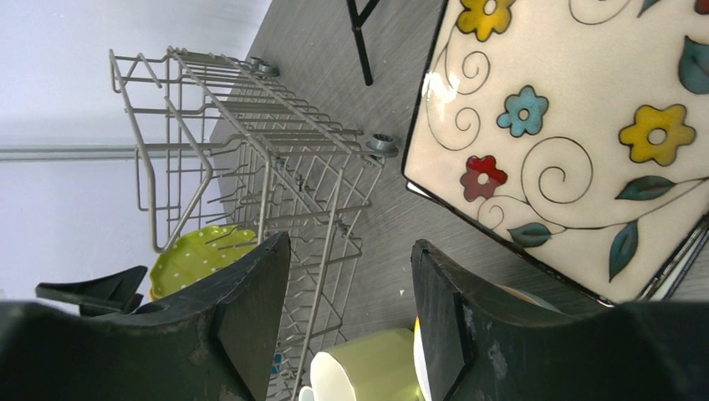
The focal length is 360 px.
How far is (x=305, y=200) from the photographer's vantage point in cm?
57.5

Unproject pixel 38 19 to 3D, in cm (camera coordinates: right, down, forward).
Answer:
(-49.0, -28.1, 55.3)

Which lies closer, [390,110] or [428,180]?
[428,180]

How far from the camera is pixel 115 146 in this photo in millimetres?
911

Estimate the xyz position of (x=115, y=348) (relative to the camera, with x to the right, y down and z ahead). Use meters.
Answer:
(-0.031, 0.019, 0.046)

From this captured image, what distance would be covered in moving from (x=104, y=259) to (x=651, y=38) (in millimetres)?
1002

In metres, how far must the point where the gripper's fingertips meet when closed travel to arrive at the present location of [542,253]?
0.166

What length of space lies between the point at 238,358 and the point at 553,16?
268 mm

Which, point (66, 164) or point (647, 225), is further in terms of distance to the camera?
point (66, 164)

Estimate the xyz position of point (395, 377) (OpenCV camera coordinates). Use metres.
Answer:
(0.036, 0.166, 0.340)

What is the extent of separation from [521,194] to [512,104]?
0.216 ft

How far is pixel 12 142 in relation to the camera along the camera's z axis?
2.606 feet

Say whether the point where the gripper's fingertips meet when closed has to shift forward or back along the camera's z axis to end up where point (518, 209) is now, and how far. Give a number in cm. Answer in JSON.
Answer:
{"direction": "forward", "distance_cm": 11.5}

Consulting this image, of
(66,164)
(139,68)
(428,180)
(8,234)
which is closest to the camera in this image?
(428,180)

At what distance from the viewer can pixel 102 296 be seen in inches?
18.29

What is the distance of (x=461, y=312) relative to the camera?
0.077 meters

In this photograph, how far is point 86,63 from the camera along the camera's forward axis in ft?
2.141

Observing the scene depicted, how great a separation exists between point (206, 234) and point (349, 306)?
0.370 meters

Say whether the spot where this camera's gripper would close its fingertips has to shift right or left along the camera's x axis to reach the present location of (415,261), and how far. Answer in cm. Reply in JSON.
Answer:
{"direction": "right", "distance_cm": 2.5}

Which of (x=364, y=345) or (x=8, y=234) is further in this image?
(x=8, y=234)

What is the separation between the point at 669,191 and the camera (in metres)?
0.192

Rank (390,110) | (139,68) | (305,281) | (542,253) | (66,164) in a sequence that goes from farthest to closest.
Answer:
(66,164)
(139,68)
(305,281)
(390,110)
(542,253)

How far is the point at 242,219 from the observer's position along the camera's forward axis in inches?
32.62

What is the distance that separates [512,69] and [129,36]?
2.151ft

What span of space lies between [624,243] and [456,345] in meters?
0.189

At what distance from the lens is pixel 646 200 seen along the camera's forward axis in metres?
0.202

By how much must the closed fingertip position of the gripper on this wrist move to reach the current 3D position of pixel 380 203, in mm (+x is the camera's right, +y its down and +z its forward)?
(32, -15, 284)
